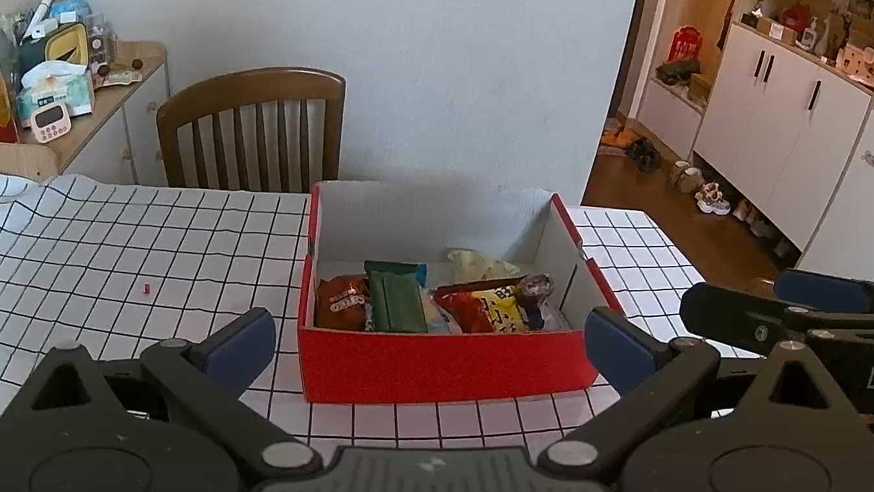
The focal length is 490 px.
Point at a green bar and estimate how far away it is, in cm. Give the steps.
Location: (395, 299)
Endpoints: (372, 305), (420, 300)
Apparent size = sqrt((420 - 372)^2 + (305 - 300)^2) = 48 px
Actual size ≈ 4.5 cm
Depth = focal length * actual size / apparent size = 490 * 4.5 / 48 = 45.9 cm
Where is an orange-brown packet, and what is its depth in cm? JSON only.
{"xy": [340, 302], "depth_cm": 44.9}
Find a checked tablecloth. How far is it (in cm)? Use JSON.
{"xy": [80, 270], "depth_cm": 48.0}
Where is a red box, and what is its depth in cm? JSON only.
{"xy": [443, 367], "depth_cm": 38.4}
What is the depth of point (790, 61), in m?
1.769
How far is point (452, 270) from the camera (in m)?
0.577
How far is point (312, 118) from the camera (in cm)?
116.4
